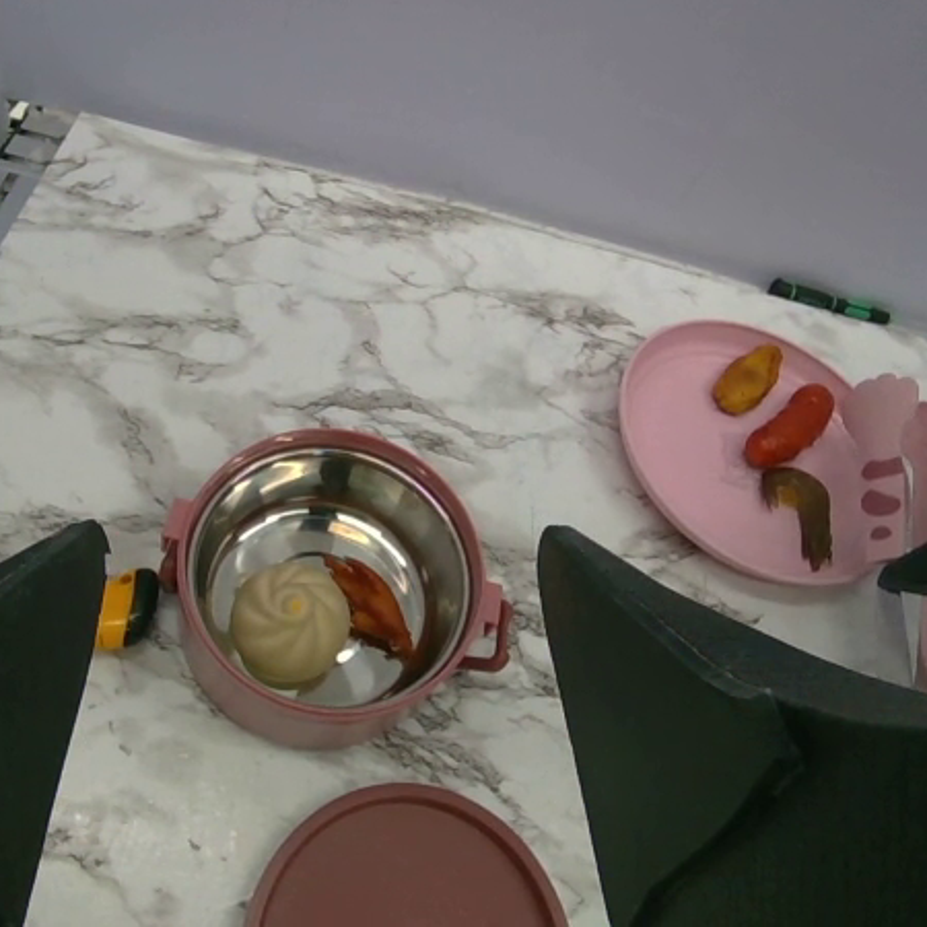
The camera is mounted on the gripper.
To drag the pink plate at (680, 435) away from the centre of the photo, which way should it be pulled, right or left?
Right.
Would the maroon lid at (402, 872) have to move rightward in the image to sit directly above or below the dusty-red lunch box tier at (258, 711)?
No.
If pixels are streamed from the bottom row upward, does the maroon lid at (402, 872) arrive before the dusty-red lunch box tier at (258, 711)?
Yes.
